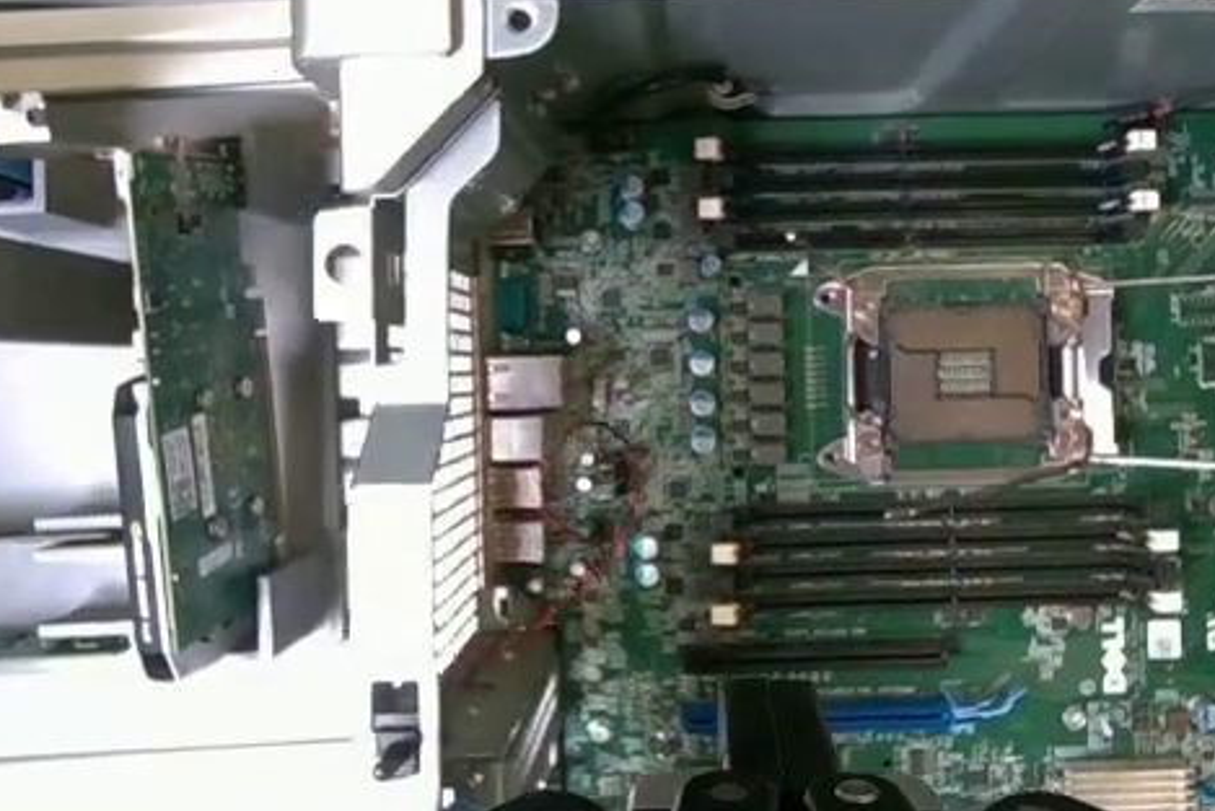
1. How far off is the green expansion card at (193, 423) from whoever took this picture?
30.7cm.
2. how long the green expansion card at (193, 423) is?
15.5cm.
